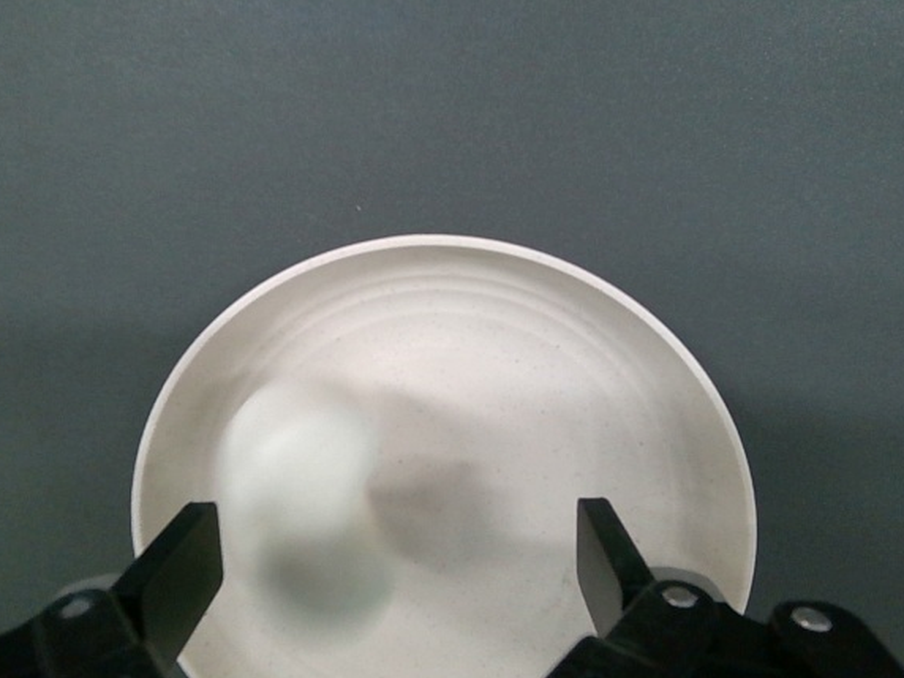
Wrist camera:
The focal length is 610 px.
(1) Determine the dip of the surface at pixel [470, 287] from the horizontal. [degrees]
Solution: 26
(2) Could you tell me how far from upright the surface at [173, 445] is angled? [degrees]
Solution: 37
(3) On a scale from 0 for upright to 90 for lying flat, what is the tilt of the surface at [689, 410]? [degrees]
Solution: 48
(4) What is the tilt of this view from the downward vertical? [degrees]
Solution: 13
